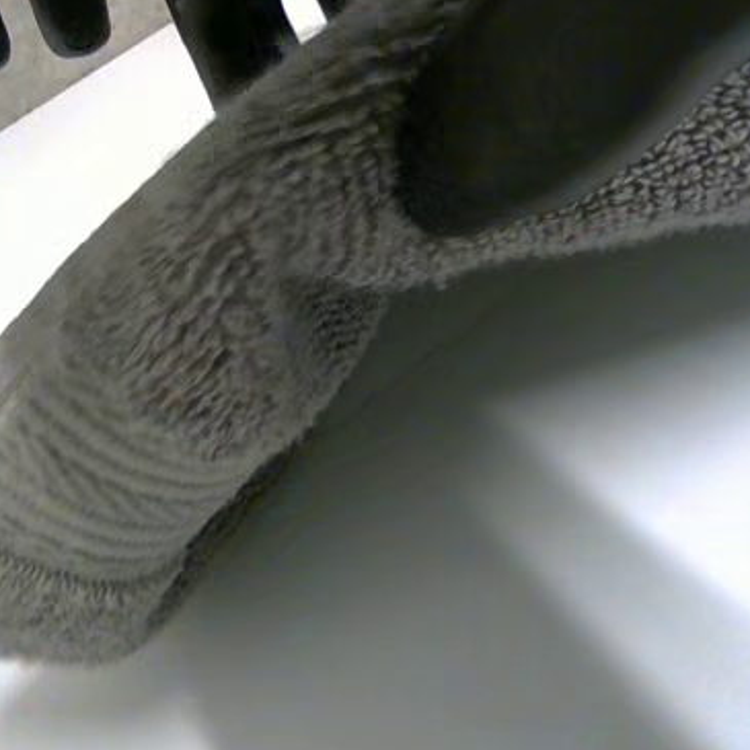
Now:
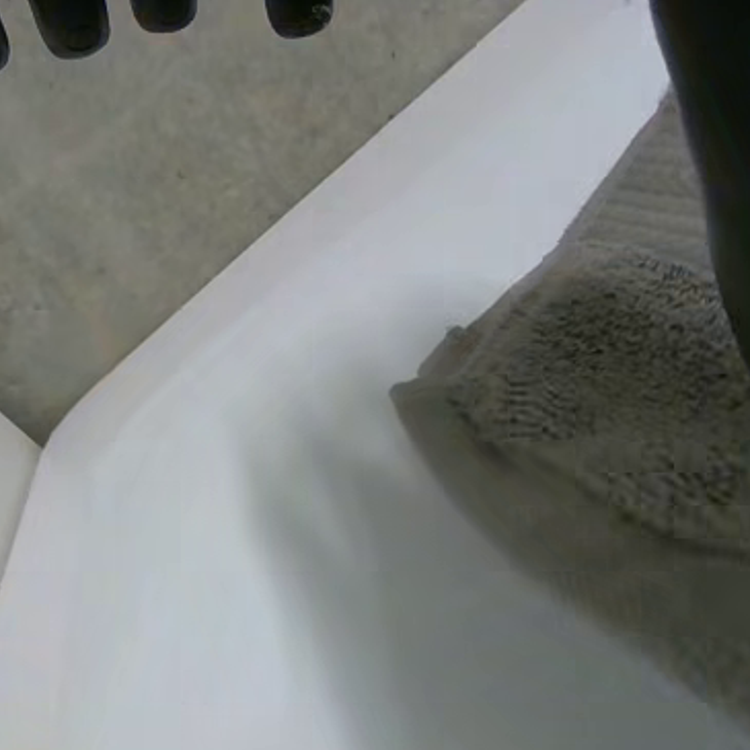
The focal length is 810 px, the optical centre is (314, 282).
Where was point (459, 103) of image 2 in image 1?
[68, 120]
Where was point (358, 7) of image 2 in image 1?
[5, 17]
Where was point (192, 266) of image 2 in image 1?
out of view
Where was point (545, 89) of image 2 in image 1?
[112, 132]
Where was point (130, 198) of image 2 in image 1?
out of view
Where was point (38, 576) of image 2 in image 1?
out of view
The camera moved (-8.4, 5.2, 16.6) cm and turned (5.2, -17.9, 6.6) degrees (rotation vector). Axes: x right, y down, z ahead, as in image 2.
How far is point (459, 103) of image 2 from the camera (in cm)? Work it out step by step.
Same point in image 1: (68, 120)
Lens distortion: small
With the camera's turn undone = (68, 120) rotated by (-5.2, 17.9, -6.6) degrees = (318, 215)
Shift in x = 318 - 459 = -141 px
Pixels from centre = 318 - 314 = 4 px
Depth = (focal length · move right - pixels from centre · move ahead) / shift = (810 · (-8.4) - 4 · 16.6) / (-141) = (-6804 - 66.4) / (-141) = -6870.4 / (-141) = 48.7 cm
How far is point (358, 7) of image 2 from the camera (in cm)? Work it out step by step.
Same point in image 1: (5, 17)
Lens distortion: small
With the camera's turn undone = (5, 17) rotated by (-5.2, 17.9, -6.6) degrees = (254, 131)
Shift in y = 131 - 7 = 124 px
Pixels from centre = 131 - 282 = -151 px
Depth = (focal length · move down - pixels from centre · move ahead) / shift = (810 · 5.2 - (-151) · 16.6) / 124 = (4212 - (-2506.6)) / 124 = 6718.6 / 124 = 54.2 cm
